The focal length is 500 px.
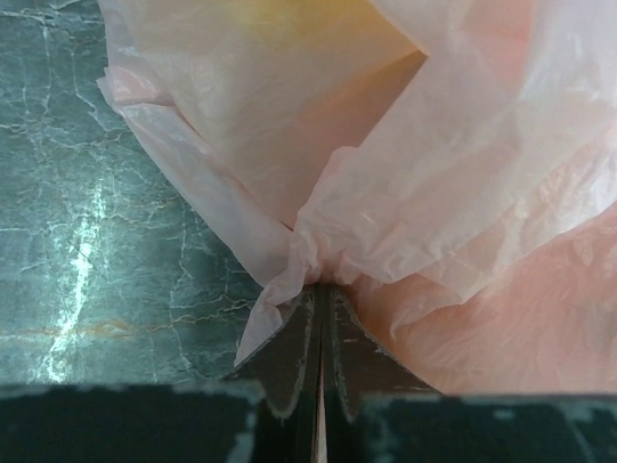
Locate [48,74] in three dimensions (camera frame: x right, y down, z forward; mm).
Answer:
(-68, -41, 132)

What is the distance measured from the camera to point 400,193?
12.6cm

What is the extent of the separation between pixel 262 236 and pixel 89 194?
0.158ft

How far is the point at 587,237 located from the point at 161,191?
5.12 inches

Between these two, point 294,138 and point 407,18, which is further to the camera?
point 294,138

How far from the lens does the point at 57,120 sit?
13.3cm

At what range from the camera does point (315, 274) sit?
13.8 cm

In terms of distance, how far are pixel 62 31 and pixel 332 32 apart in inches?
2.82

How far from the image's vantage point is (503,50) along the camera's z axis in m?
0.113

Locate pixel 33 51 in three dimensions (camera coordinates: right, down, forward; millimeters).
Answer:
(-71, -47, 131)

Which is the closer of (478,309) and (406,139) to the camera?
(406,139)

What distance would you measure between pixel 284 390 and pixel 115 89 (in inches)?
3.81

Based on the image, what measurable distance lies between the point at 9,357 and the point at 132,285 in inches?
1.44

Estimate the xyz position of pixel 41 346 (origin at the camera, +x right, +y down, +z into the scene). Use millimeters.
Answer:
(-73, 31, 137)

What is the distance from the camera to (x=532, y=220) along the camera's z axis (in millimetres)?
133

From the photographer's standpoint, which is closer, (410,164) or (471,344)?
(410,164)

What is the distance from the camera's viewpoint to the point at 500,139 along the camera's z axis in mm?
117

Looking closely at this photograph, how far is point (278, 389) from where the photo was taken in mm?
77

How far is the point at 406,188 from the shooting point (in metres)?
0.125

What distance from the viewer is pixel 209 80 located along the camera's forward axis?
0.136m

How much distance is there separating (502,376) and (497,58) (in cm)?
9.6
